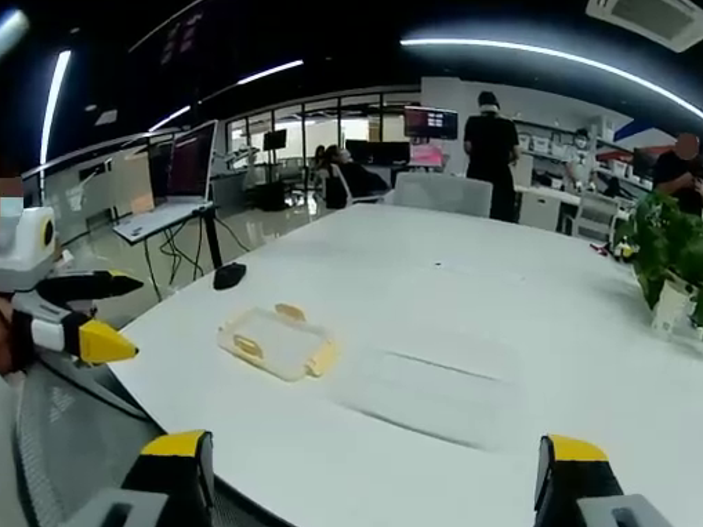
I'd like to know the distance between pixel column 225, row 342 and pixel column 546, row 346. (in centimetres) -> about 50.1cm
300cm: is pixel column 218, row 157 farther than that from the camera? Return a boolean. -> true
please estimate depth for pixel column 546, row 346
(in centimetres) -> about 36.3cm
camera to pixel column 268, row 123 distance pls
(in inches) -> about 206.3in
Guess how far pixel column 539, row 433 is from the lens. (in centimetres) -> about 22.9cm
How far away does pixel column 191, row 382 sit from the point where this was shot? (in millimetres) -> about 330mm
